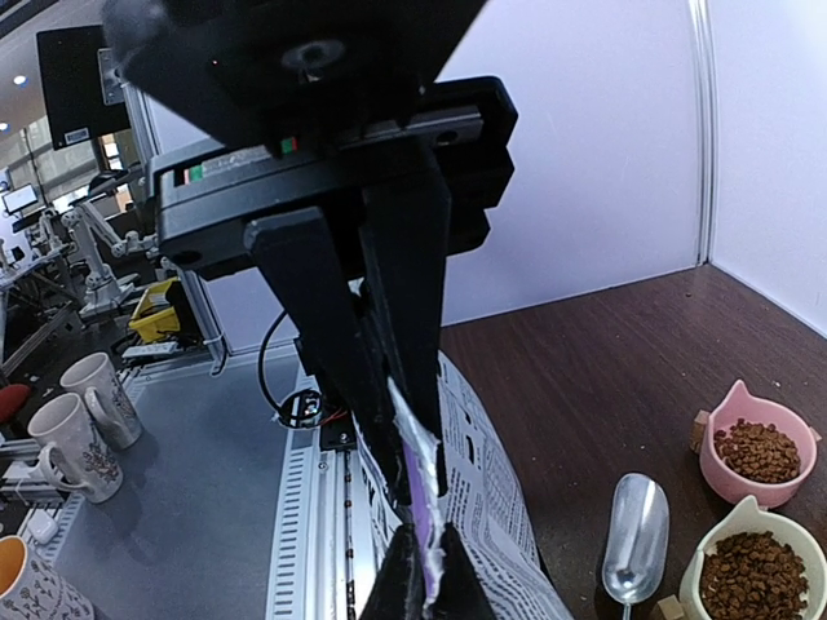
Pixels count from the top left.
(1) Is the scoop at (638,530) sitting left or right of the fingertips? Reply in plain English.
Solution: With respect to the fingers, the scoop at (638,530) is located on the right.
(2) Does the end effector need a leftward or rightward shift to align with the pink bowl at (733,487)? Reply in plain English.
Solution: To center on the pink bowl, the arm must translate right.
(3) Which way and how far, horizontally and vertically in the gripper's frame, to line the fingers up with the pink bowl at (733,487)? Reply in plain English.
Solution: In the tool frame, pointing the fingers straight at the pink bowl at (733,487) calls for a shift of 28.7 cm right and 18.9 cm down.
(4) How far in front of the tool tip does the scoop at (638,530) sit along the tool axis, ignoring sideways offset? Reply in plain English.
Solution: Along the tool axis, the scoop at (638,530) sits beyond the tool tip by 14.2 cm.
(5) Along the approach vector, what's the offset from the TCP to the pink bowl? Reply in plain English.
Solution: The along-axis distance from the fingertips to the pink bowl works out to 15.5 cm.
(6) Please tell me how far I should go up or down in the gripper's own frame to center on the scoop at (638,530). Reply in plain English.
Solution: The TCP, moving up or down in the tool frame to center on the scoop at (638,530), needs to go 20.8 cm down.
